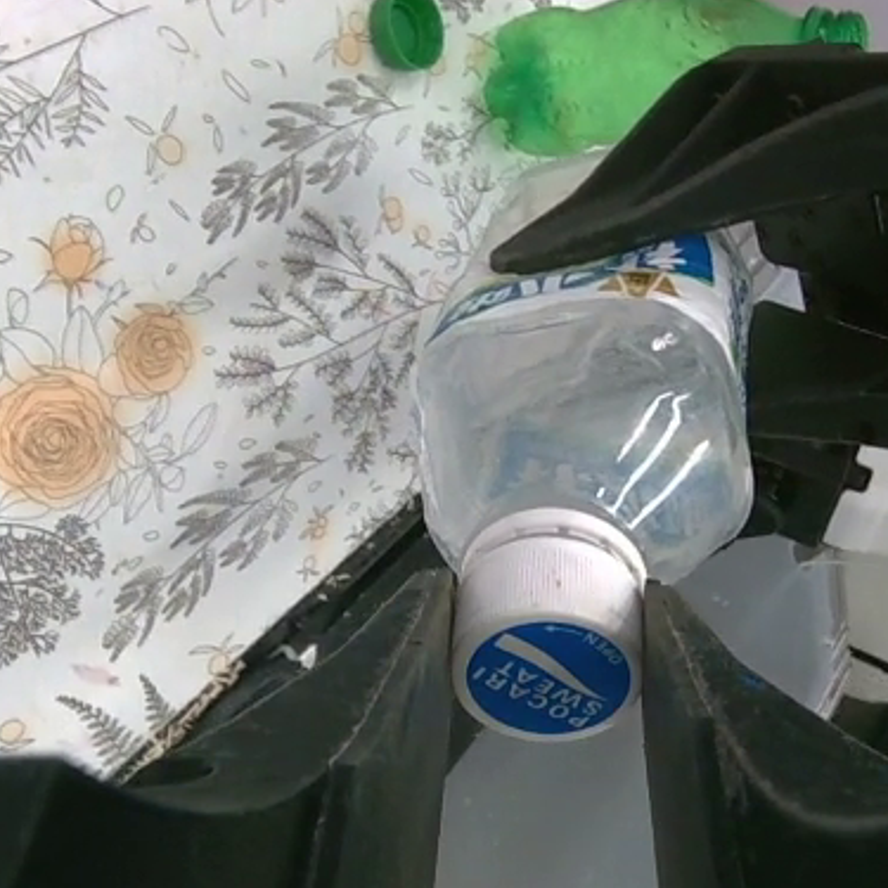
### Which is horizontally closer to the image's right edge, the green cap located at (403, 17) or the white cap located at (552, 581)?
the white cap

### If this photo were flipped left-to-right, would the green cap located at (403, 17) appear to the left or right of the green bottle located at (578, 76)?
right

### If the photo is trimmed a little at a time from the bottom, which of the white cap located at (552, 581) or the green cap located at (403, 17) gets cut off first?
the white cap

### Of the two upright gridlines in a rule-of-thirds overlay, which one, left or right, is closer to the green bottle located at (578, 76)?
right

